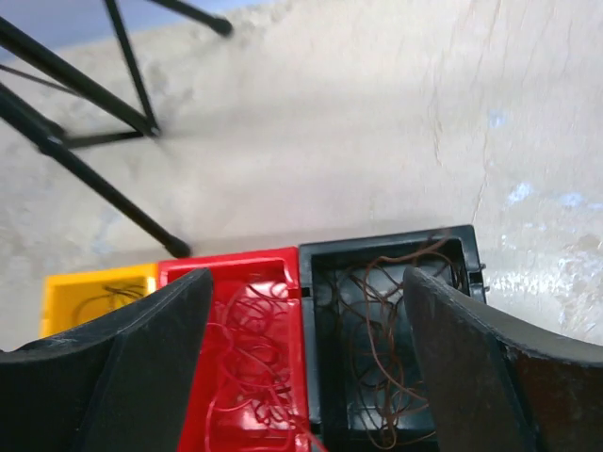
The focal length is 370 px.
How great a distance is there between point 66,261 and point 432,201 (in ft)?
1.352

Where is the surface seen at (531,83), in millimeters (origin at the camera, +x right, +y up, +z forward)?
(196, 130, 321)

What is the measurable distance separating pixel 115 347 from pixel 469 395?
80 millimetres

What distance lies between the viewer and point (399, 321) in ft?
1.010

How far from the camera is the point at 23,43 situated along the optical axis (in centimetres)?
27.5

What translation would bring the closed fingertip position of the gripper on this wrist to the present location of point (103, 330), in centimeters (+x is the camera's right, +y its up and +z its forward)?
(-4.5, -0.4, -6.7)

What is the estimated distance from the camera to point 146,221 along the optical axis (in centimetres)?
33.6

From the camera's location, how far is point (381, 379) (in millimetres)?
302

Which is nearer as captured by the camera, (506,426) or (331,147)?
(506,426)

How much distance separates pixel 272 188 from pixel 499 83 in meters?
0.231

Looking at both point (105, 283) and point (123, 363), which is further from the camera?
point (105, 283)

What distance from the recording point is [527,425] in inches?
2.57

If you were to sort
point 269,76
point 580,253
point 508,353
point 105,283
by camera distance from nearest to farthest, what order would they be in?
point 508,353 < point 580,253 < point 105,283 < point 269,76

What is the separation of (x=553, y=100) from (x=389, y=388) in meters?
0.280

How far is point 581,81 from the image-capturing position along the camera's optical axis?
1.018ft

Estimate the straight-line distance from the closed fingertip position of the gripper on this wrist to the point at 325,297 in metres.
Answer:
0.158

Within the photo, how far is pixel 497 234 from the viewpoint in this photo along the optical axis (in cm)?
30.5

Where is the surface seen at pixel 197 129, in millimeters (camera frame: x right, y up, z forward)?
(-125, 115, 415)

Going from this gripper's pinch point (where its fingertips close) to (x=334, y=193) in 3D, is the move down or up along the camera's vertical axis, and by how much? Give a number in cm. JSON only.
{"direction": "up", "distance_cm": 5.4}

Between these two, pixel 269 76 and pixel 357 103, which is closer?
pixel 357 103

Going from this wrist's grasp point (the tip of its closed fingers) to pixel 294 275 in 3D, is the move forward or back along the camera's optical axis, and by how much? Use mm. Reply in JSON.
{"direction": "forward", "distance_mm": 113}

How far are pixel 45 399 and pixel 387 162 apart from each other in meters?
0.323

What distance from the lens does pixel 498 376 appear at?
74mm

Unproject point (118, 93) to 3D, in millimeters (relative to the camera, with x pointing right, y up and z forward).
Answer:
(-240, 174, 461)

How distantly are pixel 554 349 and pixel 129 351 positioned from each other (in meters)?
0.086

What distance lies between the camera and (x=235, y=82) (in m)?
0.413

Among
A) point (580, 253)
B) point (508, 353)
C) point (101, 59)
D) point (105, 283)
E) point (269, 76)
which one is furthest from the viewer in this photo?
point (101, 59)
